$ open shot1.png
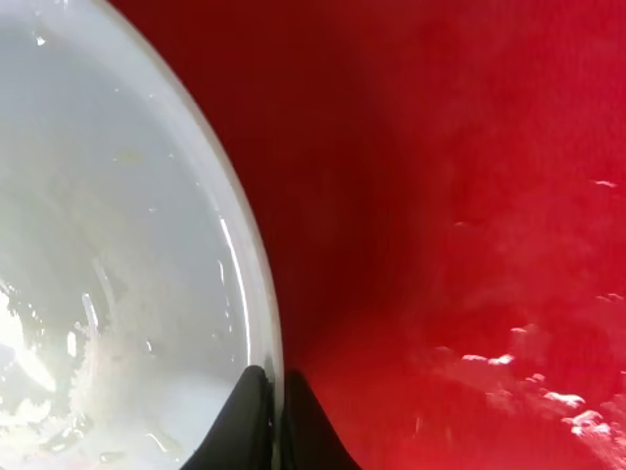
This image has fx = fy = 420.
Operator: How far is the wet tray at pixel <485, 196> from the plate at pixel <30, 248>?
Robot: 0.115 m
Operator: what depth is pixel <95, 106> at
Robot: 0.100 m
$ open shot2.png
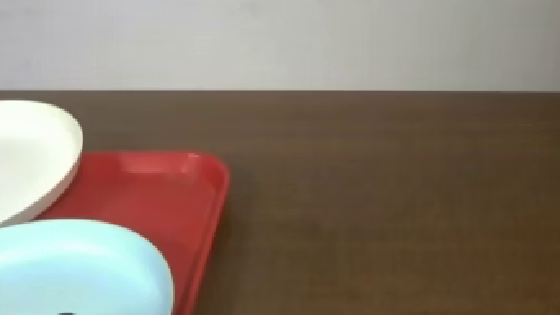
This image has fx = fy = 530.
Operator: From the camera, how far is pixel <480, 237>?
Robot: 0.377 m
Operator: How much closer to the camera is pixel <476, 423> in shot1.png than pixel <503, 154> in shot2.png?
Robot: 0.376 m
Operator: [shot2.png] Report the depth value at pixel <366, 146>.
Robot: 0.501 m
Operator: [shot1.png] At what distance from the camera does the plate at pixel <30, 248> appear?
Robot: 0.109 m
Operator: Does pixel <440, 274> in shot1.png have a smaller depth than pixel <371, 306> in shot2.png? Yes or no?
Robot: Yes
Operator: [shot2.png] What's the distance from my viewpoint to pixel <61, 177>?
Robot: 0.447 m
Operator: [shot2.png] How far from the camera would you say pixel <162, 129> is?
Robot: 0.551 m
